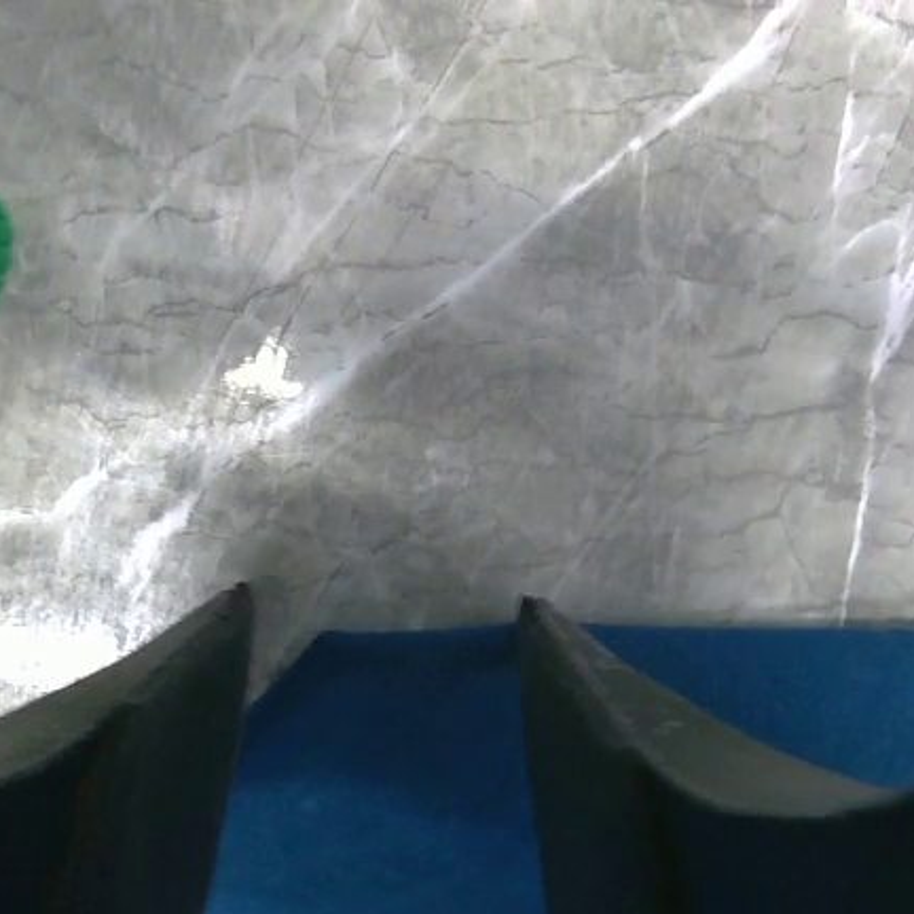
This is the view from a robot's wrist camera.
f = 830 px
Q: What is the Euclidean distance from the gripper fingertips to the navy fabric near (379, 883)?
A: 5.8 centimetres
